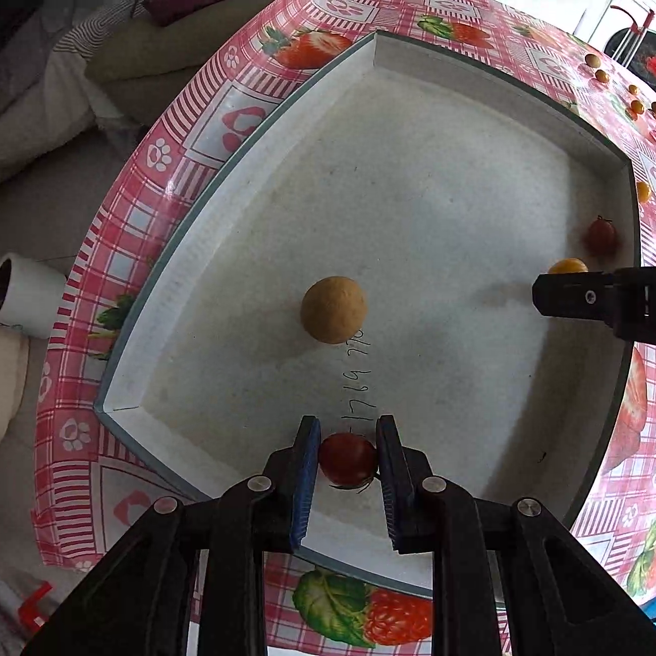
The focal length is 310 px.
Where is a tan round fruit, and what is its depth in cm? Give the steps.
Position in the image: (334, 306)
Edge pixels: (320, 341), (346, 277)
Span in the image = sqrt((346 - 320)**2 + (341 - 277)**2) = 69 px
Physical span ~ 2.6 cm
Distance = focal length * physical span / span in the image = 310 * 2.6 / 69 = 11.7 cm
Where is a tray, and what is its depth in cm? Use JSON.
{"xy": [412, 171], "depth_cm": 15.2}
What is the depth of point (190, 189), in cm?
14.4
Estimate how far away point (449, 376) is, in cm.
13.6
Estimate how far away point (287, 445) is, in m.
0.131
